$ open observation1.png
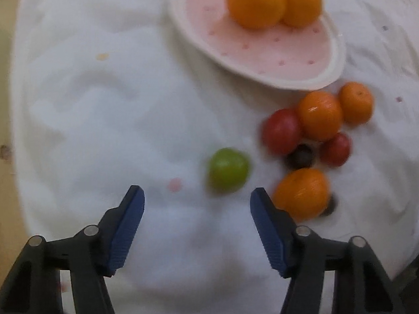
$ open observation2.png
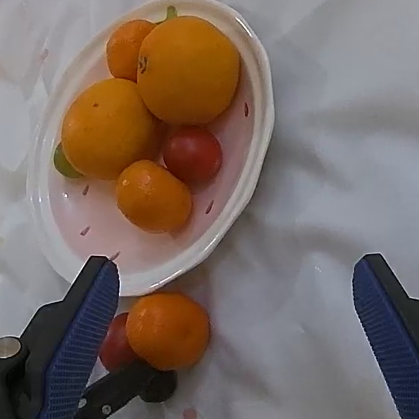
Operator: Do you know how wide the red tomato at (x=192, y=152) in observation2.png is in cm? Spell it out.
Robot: four centimetres
